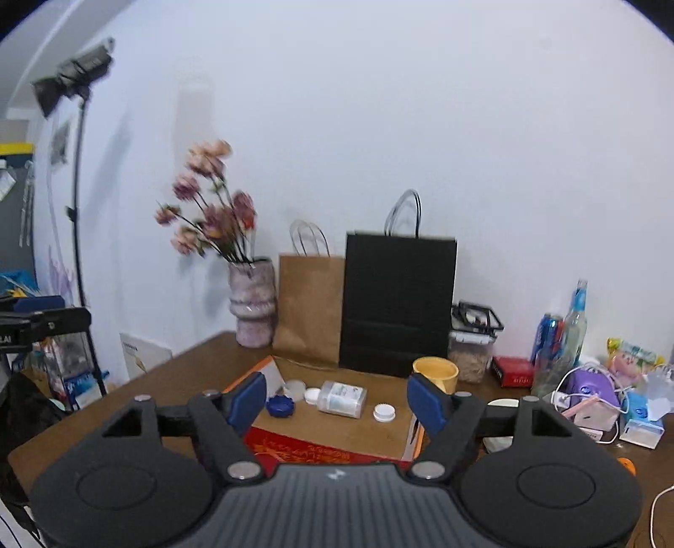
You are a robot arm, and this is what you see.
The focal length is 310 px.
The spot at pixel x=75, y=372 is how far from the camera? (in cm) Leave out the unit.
142.1
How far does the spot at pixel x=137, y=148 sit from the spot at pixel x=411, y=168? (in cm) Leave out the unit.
112.3
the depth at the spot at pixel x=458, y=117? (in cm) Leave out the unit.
63.6
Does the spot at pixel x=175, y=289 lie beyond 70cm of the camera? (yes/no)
Yes
